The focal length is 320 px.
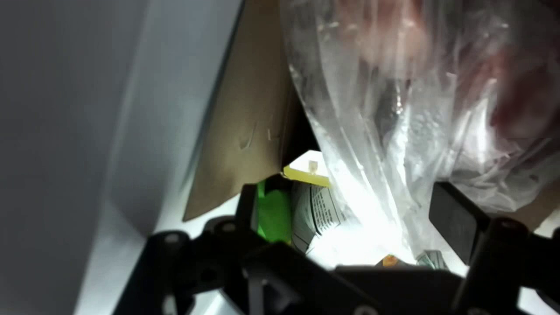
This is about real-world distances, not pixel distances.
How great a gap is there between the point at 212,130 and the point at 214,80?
20 mm

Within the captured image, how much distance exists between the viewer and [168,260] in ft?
0.315

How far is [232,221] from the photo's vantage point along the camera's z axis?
0.386ft

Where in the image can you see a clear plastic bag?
(393,100)

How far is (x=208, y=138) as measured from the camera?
0.369ft

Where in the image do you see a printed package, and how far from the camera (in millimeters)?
[313, 210], 248 millimeters

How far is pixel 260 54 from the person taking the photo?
0.393 feet

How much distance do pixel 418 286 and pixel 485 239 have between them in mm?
31

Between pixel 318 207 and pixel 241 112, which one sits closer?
pixel 241 112

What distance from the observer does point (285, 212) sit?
0.267 meters

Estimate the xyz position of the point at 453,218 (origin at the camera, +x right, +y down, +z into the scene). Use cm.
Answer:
(7.4, 2.6, 13.9)

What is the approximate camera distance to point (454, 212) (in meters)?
0.139

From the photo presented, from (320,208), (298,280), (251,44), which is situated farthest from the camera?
(320,208)

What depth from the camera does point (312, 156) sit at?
19.8cm

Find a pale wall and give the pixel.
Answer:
(109,131)

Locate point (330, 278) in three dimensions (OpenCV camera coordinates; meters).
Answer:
(0.012, 0.030, 0.081)

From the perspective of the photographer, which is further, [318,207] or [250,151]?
[318,207]

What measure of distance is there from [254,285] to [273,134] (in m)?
0.096

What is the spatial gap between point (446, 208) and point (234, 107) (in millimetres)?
104

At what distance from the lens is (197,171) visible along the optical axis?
116 mm
